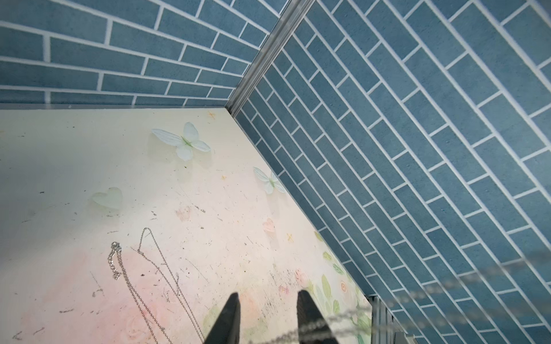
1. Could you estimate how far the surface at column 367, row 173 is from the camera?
approx. 19.9 in
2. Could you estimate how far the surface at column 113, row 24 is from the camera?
approx. 10.6 in
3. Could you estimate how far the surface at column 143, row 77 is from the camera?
approx. 14.1 in
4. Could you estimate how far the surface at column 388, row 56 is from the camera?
approx. 16.4 in
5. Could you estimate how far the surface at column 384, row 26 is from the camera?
approx. 15.9 in
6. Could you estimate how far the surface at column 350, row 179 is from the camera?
approx. 20.9 in
